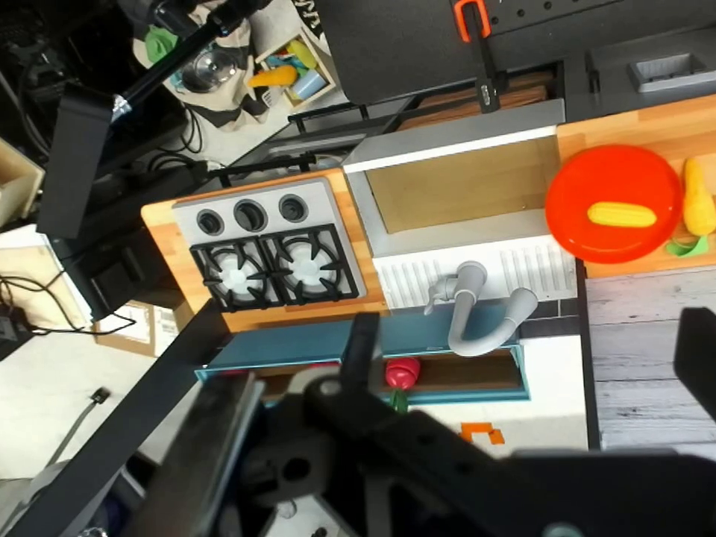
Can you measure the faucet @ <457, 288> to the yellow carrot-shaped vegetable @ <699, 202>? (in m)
0.38 m

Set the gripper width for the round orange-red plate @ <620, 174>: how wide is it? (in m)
0.18 m

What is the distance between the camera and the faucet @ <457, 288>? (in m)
0.90 m

